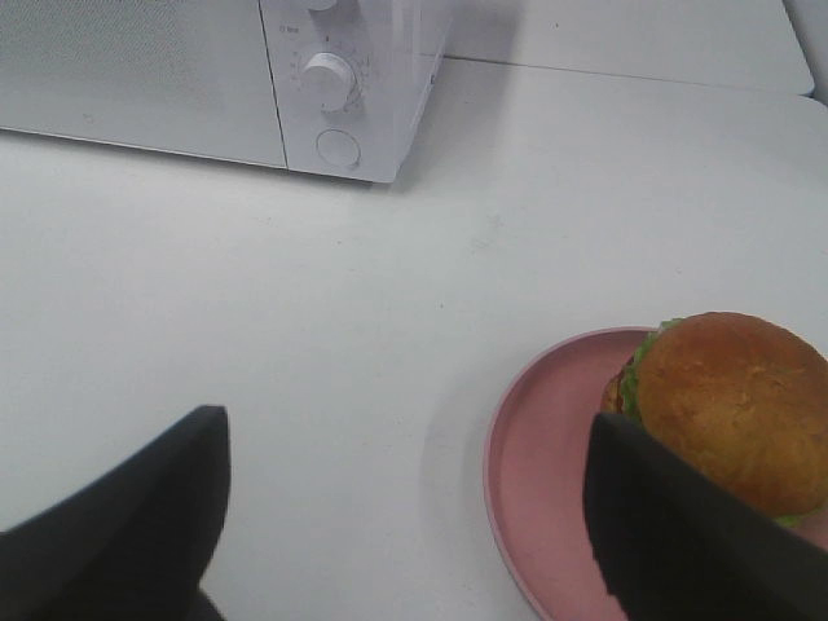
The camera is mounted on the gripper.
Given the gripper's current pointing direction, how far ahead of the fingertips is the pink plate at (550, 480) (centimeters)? Approx. 20 cm.
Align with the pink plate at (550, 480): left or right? Going by the photo, right.
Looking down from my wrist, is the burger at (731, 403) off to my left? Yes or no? no
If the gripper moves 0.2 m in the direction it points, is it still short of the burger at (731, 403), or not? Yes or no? no
